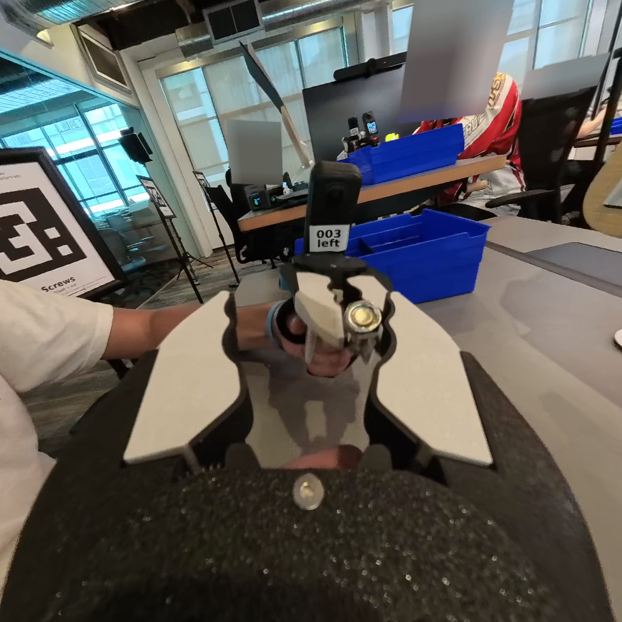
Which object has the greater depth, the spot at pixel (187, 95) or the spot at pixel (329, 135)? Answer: spot at pixel (187, 95)
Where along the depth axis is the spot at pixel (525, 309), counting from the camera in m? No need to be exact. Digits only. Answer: 0.3
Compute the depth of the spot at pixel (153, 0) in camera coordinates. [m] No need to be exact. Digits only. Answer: 2.9
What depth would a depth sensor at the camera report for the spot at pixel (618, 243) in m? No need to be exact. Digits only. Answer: 0.4
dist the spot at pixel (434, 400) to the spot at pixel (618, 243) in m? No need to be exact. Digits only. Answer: 0.6
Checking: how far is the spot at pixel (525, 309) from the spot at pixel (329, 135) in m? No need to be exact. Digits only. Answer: 3.8
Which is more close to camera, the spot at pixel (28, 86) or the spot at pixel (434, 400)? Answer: spot at pixel (434, 400)
